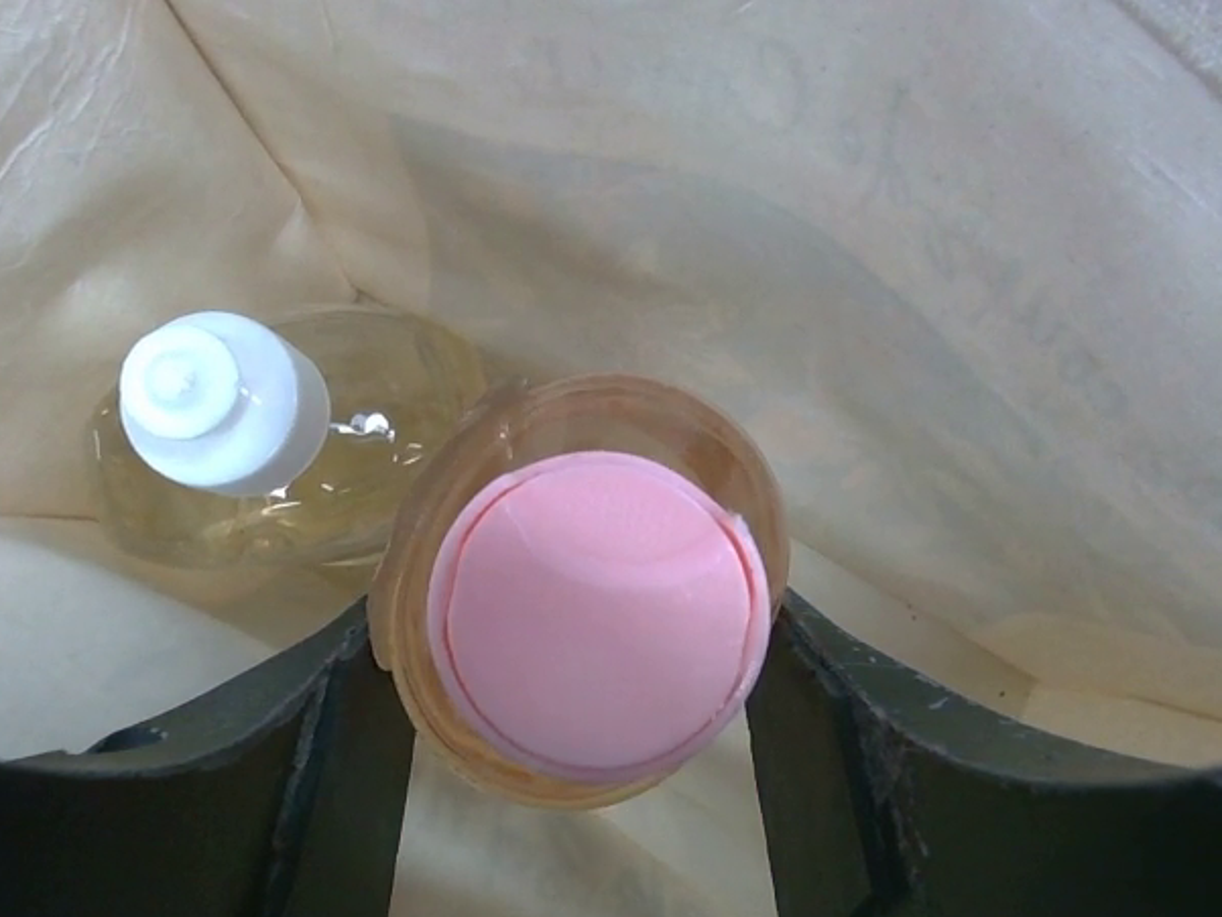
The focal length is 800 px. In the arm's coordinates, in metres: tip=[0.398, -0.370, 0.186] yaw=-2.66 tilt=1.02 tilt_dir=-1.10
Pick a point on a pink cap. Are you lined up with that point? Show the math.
Pink cap: pixel (600, 594)
Spot straight below the gripper: (586, 591)
Error right in the picture ~ 0.002 m
Error up in the picture ~ -0.002 m
Picture right, in the arm's axes = (cos(yaw), sin(yaw)) = (cos(-2.66), sin(-2.66)) = (-0.886, -0.463)
Picture up, in the arm's axes = (-sin(yaw), cos(yaw)) = (0.463, -0.886)
Move = error right * picture right + error up * picture up = 0.002 * (-0.886, -0.463) + (-0.002) * (0.463, -0.886) = (-0.003, 0.001) m
Goal = tip + move = (0.398, -0.370) + (-0.003, 0.001) = (0.395, -0.369) m
Length of the move = sqrt((-0.003)**2 + 0.001**2) = 0.003 m
Lined up (within 0.02 m)? 0.003 < 0.02, so yes
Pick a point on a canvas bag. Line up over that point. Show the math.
Canvas bag: pixel (179, 147)
Spot straight below the gripper: (586, 591)
Error right in the picture ~ -0.090 m
Error up in the picture ~ 0.098 m
Picture right, in the arm's axes = (cos(yaw), sin(yaw)) = (cos(-2.66), sin(-2.66)) = (-0.886, -0.463)
Picture up, in the arm's axes = (-sin(yaw), cos(yaw)) = (0.463, -0.886)
Move = error right * picture right + error up * picture up = -0.090 * (-0.886, -0.463) + 0.098 * (0.463, -0.886) = (0.125, -0.045) m
Goal = tip + move = (0.398, -0.370) + (0.125, -0.045) = (0.523, -0.415) m
Length of the move = sqrt(0.125**2 + (-0.045)**2) = 0.133 m
Already lined up (within 0.02 m)? 0.133 >= 0.02, so no
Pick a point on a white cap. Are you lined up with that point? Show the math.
White cap: pixel (226, 407)
Spot straight below the gripper: (586, 591)
Error right in the picture ~ -0.055 m
Error up in the picture ~ 0.028 m
Picture right, in the arm's axes = (cos(yaw), sin(yaw)) = (cos(-2.66), sin(-2.66)) = (-0.886, -0.463)
Picture up, in the arm's axes = (-sin(yaw), cos(yaw)) = (0.463, -0.886)
Move = error right * picture right + error up * picture up = -0.055 * (-0.886, -0.463) + 0.028 * (0.463, -0.886) = (0.062, 0.001) m
Goal = tip + move = (0.398, -0.370) + (0.062, 0.001) = (0.460, -0.369) m
Length of the move = sqrt(0.062**2 + 0.001**2) = 0.062 m
Lined up (within 0.02 m)? 0.062 >= 0.02, so no
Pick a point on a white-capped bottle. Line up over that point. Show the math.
White-capped bottle: pixel (249, 442)
Spot straight below the gripper: (586, 591)
Error right in the picture ~ -0.054 m
Error up in the picture ~ 0.024 m
Picture right, in the arm's axes = (cos(yaw), sin(yaw)) = (cos(-2.66), sin(-2.66)) = (-0.886, -0.463)
Picture up, in the arm's axes = (-sin(yaw), cos(yaw)) = (0.463, -0.886)
Move = error right * picture right + error up * picture up = -0.054 * (-0.886, -0.463) + 0.024 * (0.463, -0.886) = (0.059, 0.004) m
Goal = tip + move = (0.398, -0.370) + (0.059, 0.004) = (0.457, -0.366) m
Length of the move = sqrt(0.059**2 + 0.004**2) = 0.059 m
Already lined up (within 0.02 m)? 0.059 >= 0.02, so no
